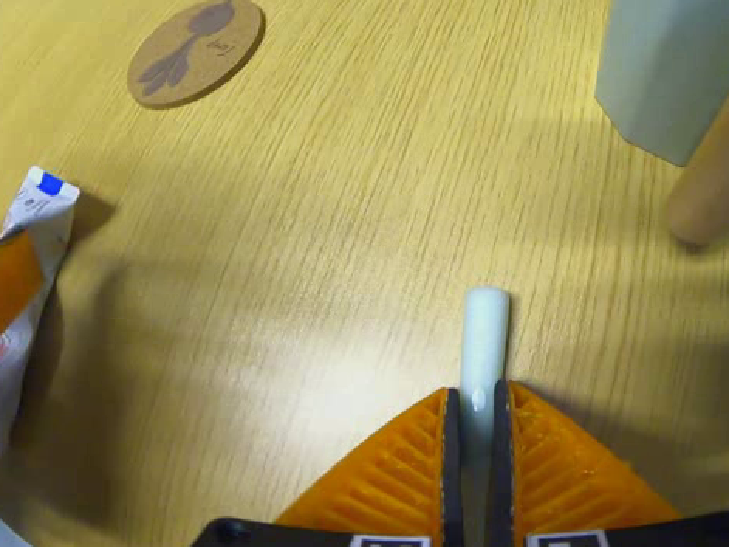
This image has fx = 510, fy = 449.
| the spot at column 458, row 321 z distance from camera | 156 millimetres |
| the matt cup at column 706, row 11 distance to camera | 84 millimetres |
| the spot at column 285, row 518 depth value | 88 millimetres |
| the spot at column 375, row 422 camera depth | 154 millimetres |
